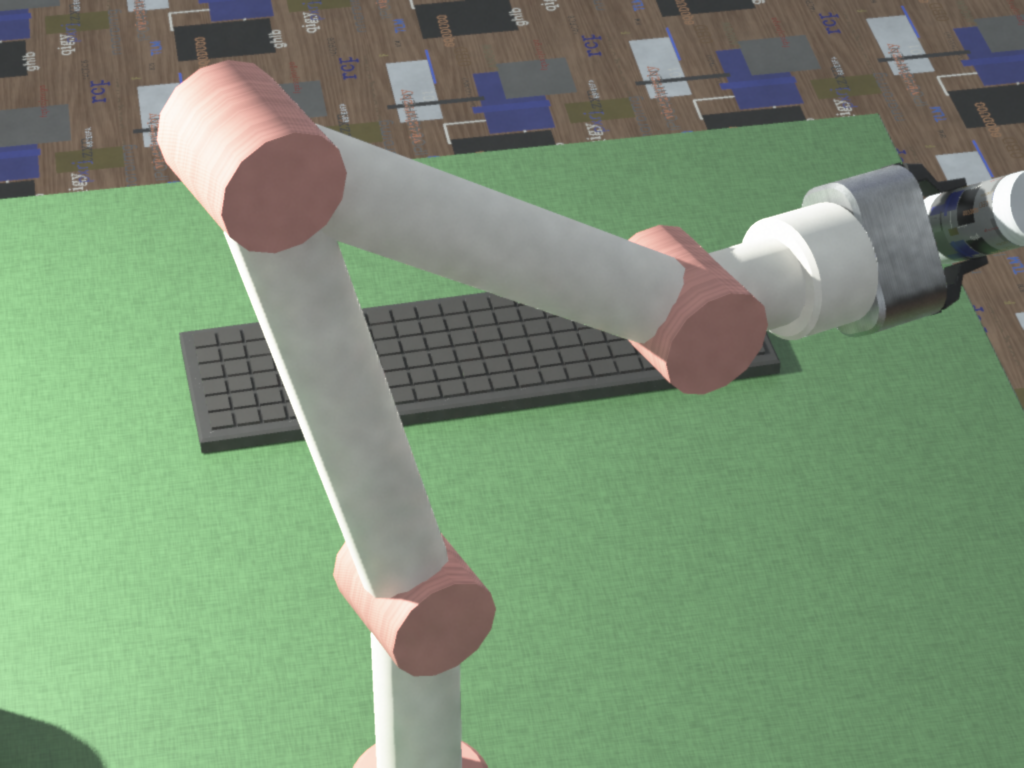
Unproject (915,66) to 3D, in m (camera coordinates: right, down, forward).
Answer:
(0.586, -0.461, 3.978)

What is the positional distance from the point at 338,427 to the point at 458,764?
0.309 meters

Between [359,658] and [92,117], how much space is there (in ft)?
7.178

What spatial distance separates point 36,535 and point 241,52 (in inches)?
85.72

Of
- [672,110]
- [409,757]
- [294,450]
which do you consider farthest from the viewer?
[672,110]

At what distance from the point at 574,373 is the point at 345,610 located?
0.282 m

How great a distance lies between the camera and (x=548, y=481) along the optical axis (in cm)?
195.6

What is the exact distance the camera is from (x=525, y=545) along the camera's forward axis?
190.5 centimetres

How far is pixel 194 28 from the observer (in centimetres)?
405.8

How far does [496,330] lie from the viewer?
206.3 centimetres

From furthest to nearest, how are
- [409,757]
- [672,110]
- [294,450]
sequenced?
[672,110]
[294,450]
[409,757]

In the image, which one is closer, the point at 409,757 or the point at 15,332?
the point at 409,757

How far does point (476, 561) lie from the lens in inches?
74.50

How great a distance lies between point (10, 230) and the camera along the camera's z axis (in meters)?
2.189

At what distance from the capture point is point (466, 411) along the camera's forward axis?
6.580 feet

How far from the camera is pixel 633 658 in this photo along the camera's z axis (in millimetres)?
1820

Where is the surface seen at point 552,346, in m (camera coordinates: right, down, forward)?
(0.030, -0.028, 2.048)

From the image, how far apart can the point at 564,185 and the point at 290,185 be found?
36.76 inches

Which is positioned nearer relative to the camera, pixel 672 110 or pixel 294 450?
pixel 294 450

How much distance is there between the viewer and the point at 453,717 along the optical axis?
163.6 cm

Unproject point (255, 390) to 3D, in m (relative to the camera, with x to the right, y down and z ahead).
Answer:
(-0.188, 0.005, 2.013)

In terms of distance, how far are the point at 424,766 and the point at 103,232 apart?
0.700m

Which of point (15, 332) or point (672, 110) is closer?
point (15, 332)
